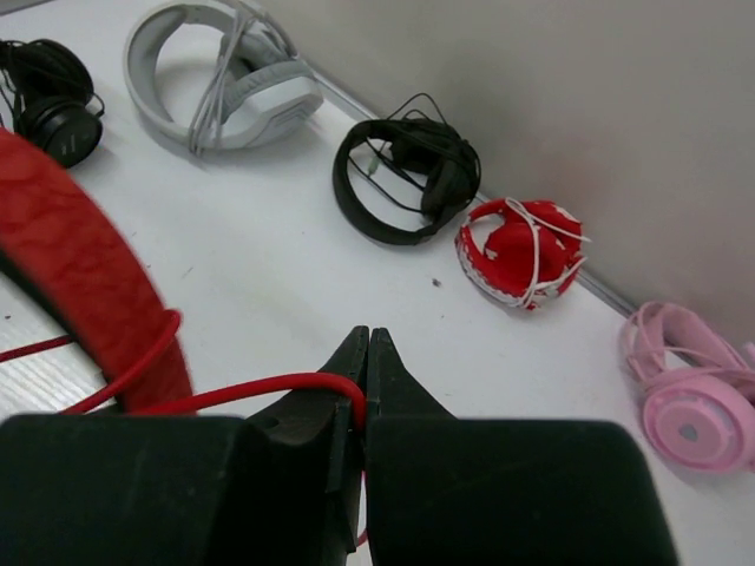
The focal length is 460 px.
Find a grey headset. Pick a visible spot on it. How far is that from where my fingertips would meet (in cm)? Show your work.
Where the fingertips would meet: at (369, 339), depth: about 14.9 cm
Grey headset: at (261, 70), depth: about 46.3 cm
Forward = object depth - fingertip depth = 46.3 - 14.9 = 31.4 cm
Right of the fingertips: about -12.2 cm
Down from the fingertips: about -23.0 cm
Distance = sqrt(forward^2 + right^2 + down^2) = sqrt(31.4^2 + (-12.2)^2 + (-23.0)^2) = 40.8 cm
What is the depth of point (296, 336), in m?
0.44
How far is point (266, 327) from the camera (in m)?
0.44
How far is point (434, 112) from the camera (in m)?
0.61
